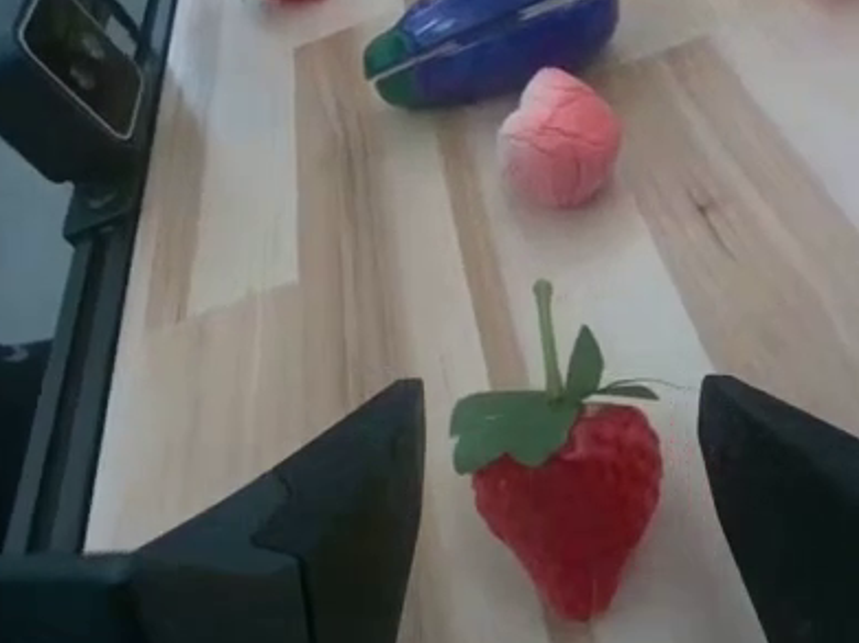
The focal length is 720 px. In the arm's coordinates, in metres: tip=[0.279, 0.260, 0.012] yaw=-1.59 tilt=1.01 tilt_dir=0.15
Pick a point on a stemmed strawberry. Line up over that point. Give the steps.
Stemmed strawberry: pixel (561, 479)
Going straight down, the gripper lands at: (569, 408)
Offset right in the image ≈ -0.002 m
Offset up in the image ≈ -0.010 m
Image right, in the arm's axes = (cos(yaw), sin(yaw)) = (cos(-1.59), sin(-1.59)) = (-0.019, -1.000)
Image up, in the arm's axes = (-sin(yaw), cos(yaw)) = (1.000, -0.019)
Move = offset right × image right + offset up × image up = -0.002 × (-0.019, -1.000) + (-0.010) × (1.000, -0.019) = (-0.010, 0.002) m
Target = tip + move = (0.279, 0.260) + (-0.010, 0.002) = (0.269, 0.262) m
Distance to move = √((-0.010)² + 0.002²) = 0.010 m
Lined up already (within 0.02 m)? 0.010 < 0.02, so yes
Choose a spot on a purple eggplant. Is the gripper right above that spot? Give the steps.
Purple eggplant: pixel (499, 23)
Going straight down, the gripper lands at: (569, 408)
Offset right in the image ≈ -0.013 m
Offset up in the image ≈ 0.117 m
Image right, in the arm's axes = (cos(yaw), sin(yaw)) = (cos(-1.59), sin(-1.59)) = (-0.019, -1.000)
Image up, in the arm's axes = (-sin(yaw), cos(yaw)) = (1.000, -0.019)
Move = offset right × image right + offset up × image up = -0.013 × (-0.019, -1.000) + 0.117 × (1.000, -0.019) = (0.117, 0.011) m
Target = tip + move = (0.279, 0.260) + (0.117, 0.011) = (0.396, 0.271) m
Distance to move = √(0.117² + 0.011²) = 0.118 m
Lined up (within 0.02 m)? 0.118 ≥ 0.02, so no
